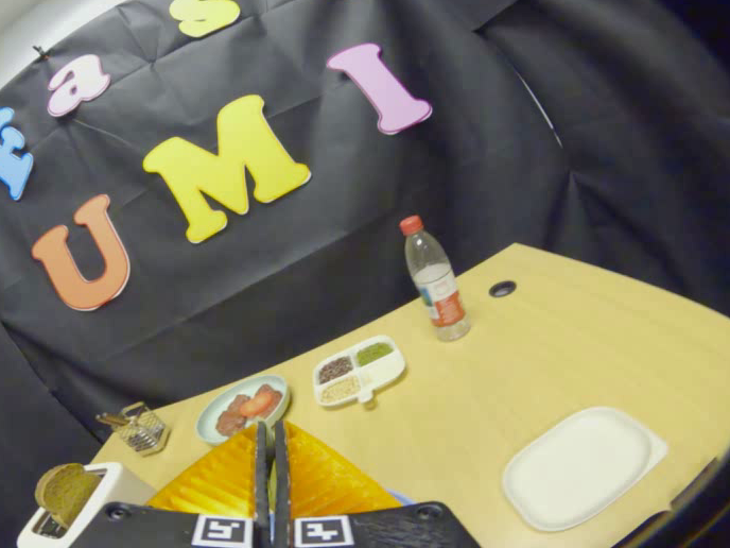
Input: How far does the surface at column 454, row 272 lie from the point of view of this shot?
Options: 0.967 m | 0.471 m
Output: 0.967 m
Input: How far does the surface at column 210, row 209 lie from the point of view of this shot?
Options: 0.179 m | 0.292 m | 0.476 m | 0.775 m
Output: 0.775 m
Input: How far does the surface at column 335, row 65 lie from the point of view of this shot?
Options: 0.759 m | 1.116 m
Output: 0.759 m
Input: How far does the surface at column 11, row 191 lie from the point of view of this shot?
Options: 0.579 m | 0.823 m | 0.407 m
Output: 0.579 m
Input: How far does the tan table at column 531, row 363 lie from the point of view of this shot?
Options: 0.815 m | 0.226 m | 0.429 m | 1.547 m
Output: 0.429 m
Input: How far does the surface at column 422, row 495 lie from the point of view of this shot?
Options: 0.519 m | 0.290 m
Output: 0.290 m
